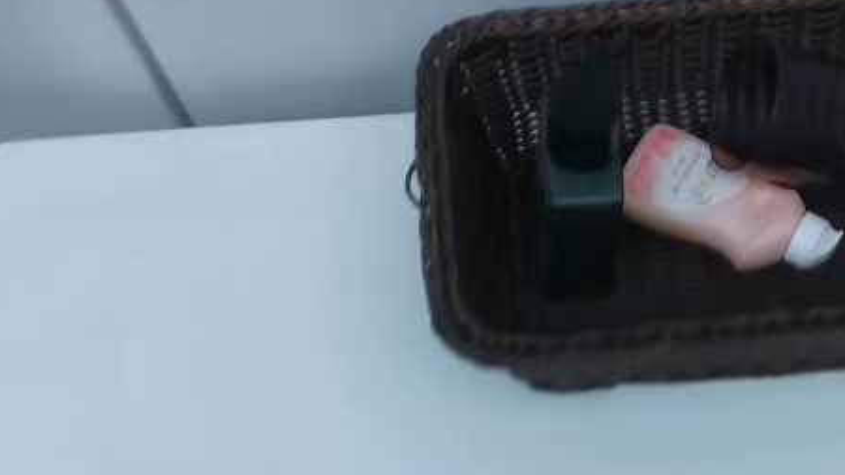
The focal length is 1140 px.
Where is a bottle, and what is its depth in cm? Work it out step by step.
Position in the image: (682, 196)
Edge pixels: (711, 246), (748, 172)
Span in the image = √((748 − 711)² + (246 − 172)²) = 83 px
Real span ≈ 4.4 cm
Distance from the camera = focal length × real span ÷ span in the image = 1140 × 4.4 ÷ 83 = 60.4 cm
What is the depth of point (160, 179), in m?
0.636
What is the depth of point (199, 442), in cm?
56.7
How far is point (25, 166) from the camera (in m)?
0.639
